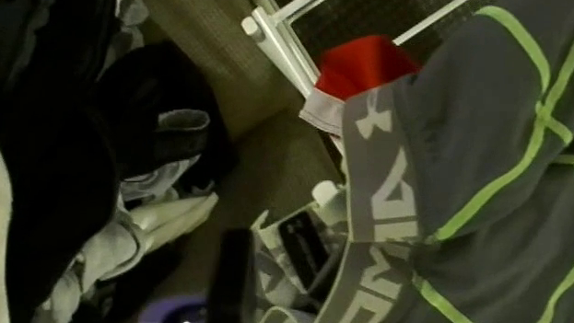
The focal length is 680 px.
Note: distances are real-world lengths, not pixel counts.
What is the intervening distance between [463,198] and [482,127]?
0.034 meters

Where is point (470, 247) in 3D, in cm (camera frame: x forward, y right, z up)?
(32.8, 9.0, -4.2)

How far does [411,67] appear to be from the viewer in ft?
1.772

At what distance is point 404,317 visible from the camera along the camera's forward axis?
337 millimetres

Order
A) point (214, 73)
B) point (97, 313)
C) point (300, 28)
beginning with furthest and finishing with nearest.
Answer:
point (300, 28) > point (214, 73) > point (97, 313)

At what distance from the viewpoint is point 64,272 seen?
0.665m

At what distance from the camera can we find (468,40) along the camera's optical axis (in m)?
0.313

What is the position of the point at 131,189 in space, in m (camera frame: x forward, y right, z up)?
(0.839, -0.191, -0.034)

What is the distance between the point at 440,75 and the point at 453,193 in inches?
2.17

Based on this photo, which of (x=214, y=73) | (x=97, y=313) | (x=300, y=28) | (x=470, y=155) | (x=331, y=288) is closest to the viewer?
(x=470, y=155)

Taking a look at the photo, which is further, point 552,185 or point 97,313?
point 97,313

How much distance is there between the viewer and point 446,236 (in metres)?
0.314

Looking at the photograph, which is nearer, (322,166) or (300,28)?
(322,166)

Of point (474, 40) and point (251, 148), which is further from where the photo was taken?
point (251, 148)

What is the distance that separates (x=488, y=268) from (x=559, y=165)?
7.2 centimetres

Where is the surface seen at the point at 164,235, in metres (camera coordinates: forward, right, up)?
(0.876, -0.158, -0.096)

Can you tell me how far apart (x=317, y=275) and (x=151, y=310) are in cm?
53.3

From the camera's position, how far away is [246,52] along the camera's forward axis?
0.925 m

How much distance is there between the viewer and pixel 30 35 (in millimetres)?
670

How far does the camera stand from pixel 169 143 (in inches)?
32.73

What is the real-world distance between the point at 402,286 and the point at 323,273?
44 mm

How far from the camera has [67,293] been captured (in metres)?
0.724

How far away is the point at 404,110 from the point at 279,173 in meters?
0.588
